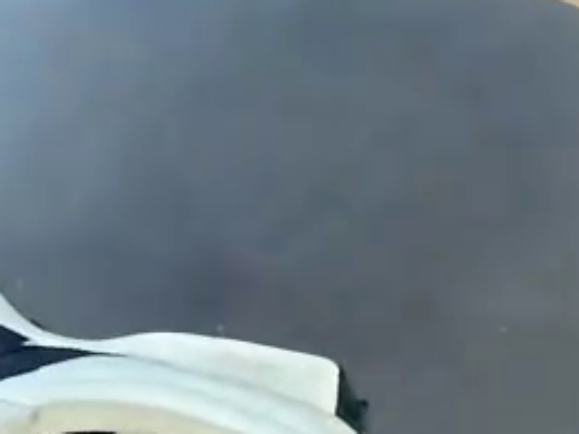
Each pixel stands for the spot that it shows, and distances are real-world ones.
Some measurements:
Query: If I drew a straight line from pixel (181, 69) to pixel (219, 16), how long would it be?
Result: ~2.3 in
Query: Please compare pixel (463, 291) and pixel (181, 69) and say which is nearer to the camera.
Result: That's pixel (463, 291).
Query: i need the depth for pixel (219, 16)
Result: Estimated at 15.2 in.
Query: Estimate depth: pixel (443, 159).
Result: Roughly 13.7 in from the viewpoint.
